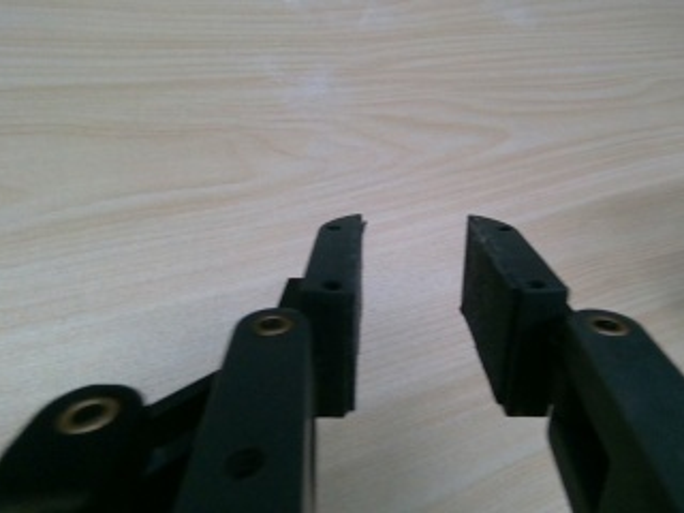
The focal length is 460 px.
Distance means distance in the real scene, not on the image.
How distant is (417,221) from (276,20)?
136mm

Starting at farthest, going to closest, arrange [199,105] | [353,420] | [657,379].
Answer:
[199,105], [353,420], [657,379]

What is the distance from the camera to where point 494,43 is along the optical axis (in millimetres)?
267

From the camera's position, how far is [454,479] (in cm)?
12.9

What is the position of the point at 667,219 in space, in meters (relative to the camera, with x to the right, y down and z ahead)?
(0.156, -0.018, 0.208)

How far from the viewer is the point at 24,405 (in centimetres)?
12.4

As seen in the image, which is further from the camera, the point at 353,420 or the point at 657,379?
the point at 353,420

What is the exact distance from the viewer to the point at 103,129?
0.178 m

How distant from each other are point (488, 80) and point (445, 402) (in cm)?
18.0

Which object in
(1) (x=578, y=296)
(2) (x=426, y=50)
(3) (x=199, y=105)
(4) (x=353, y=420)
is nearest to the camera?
(4) (x=353, y=420)

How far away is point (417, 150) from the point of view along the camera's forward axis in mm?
202

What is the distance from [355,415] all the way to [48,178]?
128mm

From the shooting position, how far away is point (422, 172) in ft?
0.642

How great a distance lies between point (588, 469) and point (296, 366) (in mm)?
45

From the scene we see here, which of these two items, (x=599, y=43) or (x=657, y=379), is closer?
(x=657, y=379)

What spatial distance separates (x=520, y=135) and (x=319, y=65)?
0.341ft

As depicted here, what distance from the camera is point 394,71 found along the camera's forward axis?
231mm

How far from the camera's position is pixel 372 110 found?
0.212 m

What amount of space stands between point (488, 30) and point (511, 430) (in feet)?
0.777

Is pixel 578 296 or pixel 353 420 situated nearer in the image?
pixel 353 420

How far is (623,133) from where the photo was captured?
0.790ft

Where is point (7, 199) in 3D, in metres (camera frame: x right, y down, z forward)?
(-0.106, -0.018, 0.156)

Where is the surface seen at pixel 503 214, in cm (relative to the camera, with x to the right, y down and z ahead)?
(6.8, -1.8, 19.0)
